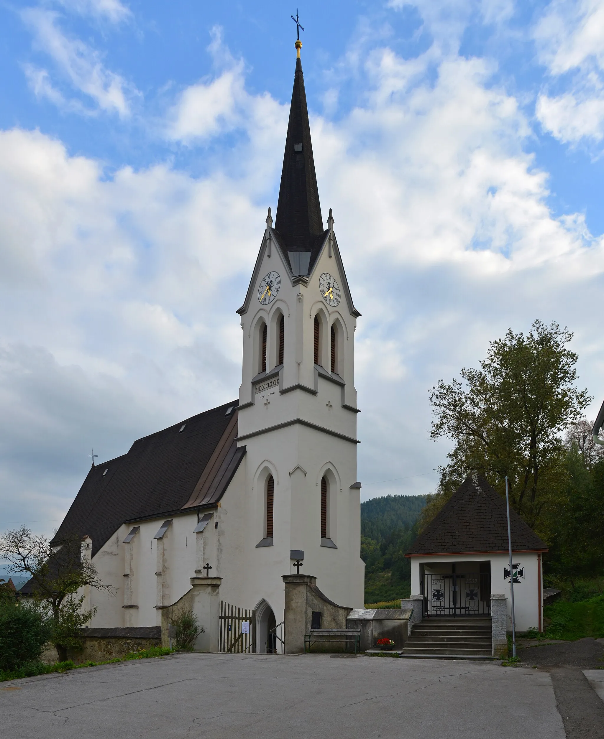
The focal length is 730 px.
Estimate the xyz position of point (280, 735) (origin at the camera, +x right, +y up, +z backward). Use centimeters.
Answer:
(-26, -432, -865)

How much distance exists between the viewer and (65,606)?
26.1 m

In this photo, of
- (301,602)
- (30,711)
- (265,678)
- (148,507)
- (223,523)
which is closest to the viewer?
(30,711)

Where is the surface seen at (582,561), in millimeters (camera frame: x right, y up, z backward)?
(16269, -11126, -42500)

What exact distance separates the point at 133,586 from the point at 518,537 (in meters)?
18.2

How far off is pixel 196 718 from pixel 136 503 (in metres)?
26.4

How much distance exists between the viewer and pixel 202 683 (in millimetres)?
12648

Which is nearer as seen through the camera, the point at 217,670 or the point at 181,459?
the point at 217,670

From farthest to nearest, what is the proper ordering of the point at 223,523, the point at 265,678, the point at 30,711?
the point at 223,523 → the point at 265,678 → the point at 30,711

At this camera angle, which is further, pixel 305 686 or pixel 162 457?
pixel 162 457

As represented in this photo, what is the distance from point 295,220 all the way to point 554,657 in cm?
2130

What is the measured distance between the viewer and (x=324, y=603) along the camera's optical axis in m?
18.2

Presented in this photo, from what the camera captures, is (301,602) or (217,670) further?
(301,602)

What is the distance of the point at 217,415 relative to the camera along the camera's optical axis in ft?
113

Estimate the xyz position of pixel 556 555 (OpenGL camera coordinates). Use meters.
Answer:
(14.85, -10.87, -42.69)

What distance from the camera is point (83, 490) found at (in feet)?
154

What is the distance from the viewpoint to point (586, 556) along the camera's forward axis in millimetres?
40719

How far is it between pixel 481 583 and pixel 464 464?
13.9 metres

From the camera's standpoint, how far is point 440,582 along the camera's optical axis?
22.1 meters

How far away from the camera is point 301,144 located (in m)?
33.9

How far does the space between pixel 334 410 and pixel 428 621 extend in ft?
35.7

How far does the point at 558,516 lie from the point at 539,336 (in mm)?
8957

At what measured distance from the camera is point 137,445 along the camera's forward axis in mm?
42500
